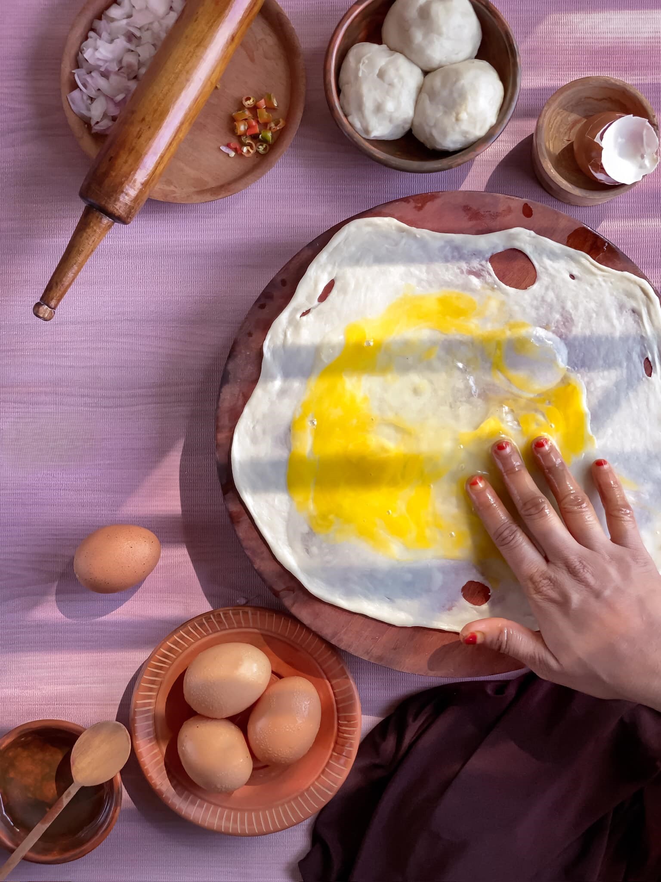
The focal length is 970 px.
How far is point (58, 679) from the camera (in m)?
0.668
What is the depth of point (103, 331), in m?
0.669
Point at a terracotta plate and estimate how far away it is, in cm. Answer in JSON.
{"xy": [266, 781], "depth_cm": 64.1}
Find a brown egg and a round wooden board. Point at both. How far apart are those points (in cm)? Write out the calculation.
Brown egg: at (285, 722), depth ~ 60.6 cm
Round wooden board: at (248, 374), depth ~ 63.7 cm
Difference across the image ~ 22.1 cm
Depth difference = 63.7 - 60.6 = 3.1 cm
Distance = sqrt(difference across the image**2 + depth difference**2) = sqrt(22.1**2 + 3.1**2) = 22.3 cm
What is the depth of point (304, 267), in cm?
63.9
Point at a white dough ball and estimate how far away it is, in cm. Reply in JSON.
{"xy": [378, 91], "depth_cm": 60.8}
